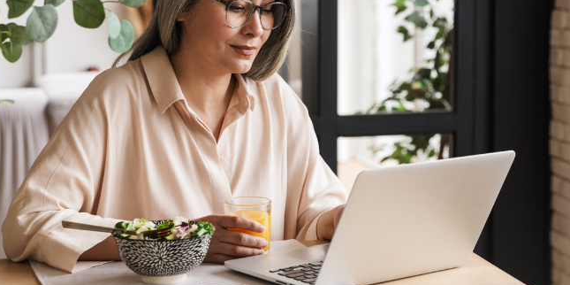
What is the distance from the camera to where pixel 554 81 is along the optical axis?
2.69m

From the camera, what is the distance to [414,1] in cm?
279

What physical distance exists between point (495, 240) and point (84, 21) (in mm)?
2033

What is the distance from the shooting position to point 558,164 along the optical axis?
270 centimetres

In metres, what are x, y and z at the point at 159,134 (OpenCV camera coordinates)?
(-0.27, -0.02, 1.75)

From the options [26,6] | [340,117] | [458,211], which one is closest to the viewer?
[26,6]

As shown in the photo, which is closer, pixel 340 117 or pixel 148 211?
pixel 148 211

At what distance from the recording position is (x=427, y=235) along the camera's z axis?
1.34 m

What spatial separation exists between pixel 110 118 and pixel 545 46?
1641 mm

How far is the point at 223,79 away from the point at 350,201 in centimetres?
75

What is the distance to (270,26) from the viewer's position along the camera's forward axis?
188cm

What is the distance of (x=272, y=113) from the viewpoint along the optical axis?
1953 millimetres

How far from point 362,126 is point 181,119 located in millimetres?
1072

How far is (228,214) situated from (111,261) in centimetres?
22

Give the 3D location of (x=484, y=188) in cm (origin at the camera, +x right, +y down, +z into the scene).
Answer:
(34, 8, 135)

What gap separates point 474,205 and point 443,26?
60.1 inches

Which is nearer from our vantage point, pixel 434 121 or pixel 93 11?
pixel 93 11

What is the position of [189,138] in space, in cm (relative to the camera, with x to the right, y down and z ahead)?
(-21, -1, 177)

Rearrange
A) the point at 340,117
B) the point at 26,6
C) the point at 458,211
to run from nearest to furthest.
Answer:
the point at 26,6 < the point at 458,211 < the point at 340,117

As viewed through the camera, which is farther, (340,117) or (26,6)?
(340,117)

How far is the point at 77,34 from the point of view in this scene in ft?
15.9

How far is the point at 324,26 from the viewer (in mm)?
2648

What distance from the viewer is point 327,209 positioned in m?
1.84
